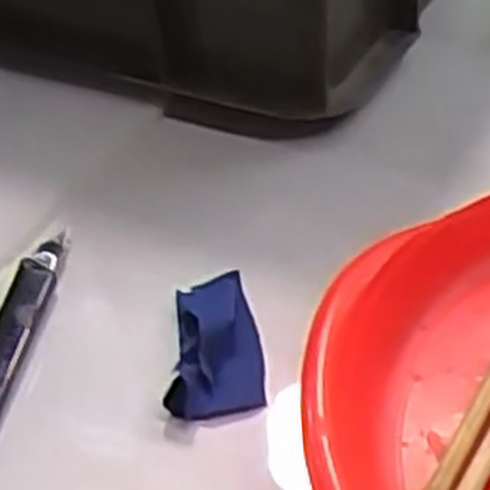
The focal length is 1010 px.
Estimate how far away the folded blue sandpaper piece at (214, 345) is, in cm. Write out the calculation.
Edge pixels: (217, 276), (217, 418)
True size ≈ 4.9 cm
Size in pixels = 418 - 276 = 142 px
Depth = focal length × true size / size in pixels = 1010 × 4.9 / 142 = 34.9 cm
